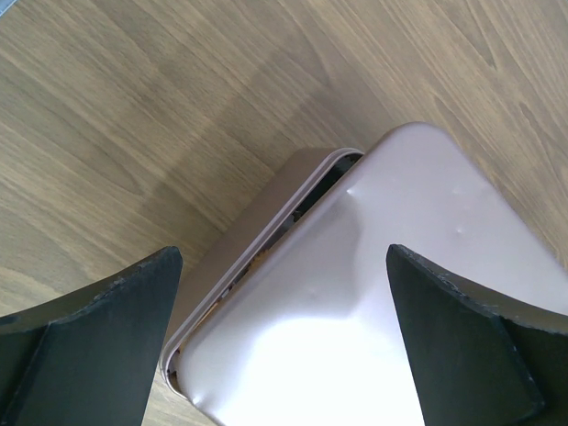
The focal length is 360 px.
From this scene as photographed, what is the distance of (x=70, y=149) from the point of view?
0.696 feet

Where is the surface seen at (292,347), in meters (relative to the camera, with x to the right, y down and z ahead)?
(0.004, 0.063, 0.166)

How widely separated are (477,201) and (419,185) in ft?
0.114

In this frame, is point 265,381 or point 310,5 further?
point 310,5

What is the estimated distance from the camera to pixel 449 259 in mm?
178

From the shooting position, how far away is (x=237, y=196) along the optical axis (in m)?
0.257

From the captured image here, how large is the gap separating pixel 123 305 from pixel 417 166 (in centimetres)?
13.7

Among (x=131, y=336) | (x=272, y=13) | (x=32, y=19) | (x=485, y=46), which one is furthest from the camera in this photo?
(x=485, y=46)

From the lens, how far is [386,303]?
175 millimetres

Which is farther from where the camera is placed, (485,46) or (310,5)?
(485,46)

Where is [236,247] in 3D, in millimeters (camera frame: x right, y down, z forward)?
(-28, 20, 213)

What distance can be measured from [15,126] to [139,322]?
16.1 centimetres

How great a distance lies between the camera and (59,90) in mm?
205

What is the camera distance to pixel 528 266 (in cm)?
19.1

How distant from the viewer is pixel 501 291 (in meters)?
0.188

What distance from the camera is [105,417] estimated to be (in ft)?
0.298

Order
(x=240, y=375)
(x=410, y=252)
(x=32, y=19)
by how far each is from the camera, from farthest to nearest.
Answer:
(x=32, y=19)
(x=240, y=375)
(x=410, y=252)

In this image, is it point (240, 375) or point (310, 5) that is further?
point (310, 5)

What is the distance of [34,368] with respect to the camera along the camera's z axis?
66 millimetres

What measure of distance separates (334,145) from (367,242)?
132mm

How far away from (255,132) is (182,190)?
6.5 centimetres

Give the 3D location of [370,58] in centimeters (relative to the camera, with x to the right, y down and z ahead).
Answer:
(6.8, -12.2, 28.2)

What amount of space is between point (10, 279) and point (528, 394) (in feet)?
0.831
